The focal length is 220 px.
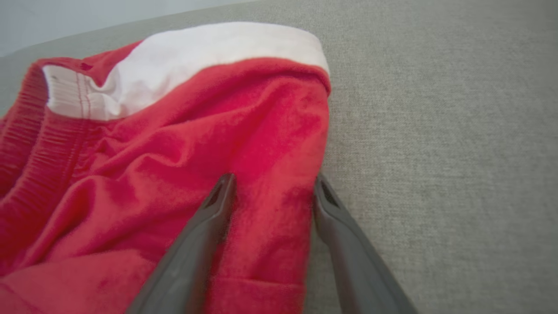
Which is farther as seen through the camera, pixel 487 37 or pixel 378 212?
pixel 487 37

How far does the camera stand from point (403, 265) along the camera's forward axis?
0.088 meters

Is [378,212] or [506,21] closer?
[378,212]

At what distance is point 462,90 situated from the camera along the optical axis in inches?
4.78

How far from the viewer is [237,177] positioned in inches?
4.37

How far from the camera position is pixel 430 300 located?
8.1cm

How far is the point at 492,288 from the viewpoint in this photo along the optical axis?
0.078m

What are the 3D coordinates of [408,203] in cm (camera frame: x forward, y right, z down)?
(9.8, 6.0, 1.4)

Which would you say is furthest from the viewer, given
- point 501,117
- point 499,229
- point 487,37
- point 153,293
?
point 487,37

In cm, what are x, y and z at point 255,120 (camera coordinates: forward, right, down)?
(11.0, -1.2, -2.7)

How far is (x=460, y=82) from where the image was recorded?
124 millimetres

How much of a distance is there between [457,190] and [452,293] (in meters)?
0.045

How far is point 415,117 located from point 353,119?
0.110 feet

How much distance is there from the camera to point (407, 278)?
86 mm

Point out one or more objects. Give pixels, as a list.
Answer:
- red cloth (174,144)

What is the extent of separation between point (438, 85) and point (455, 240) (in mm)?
94

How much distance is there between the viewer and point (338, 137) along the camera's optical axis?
12.2 centimetres

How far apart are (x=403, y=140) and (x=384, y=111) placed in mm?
22
